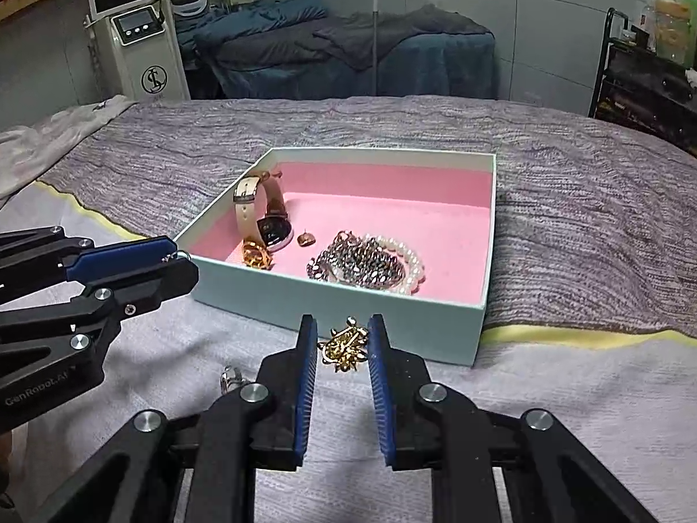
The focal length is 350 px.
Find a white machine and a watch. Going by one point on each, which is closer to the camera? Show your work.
White machine: at (132, 22), depth: about 123.3 cm
Watch: at (272, 232), depth: about 28.4 cm
Comparison: 28.4 < 123.3
Closer: watch
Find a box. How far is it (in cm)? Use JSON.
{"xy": [432, 201], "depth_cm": 29.1}
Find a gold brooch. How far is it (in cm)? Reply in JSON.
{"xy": [345, 348], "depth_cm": 11.8}
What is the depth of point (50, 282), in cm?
13.2
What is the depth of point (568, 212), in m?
0.251
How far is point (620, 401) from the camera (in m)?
0.122
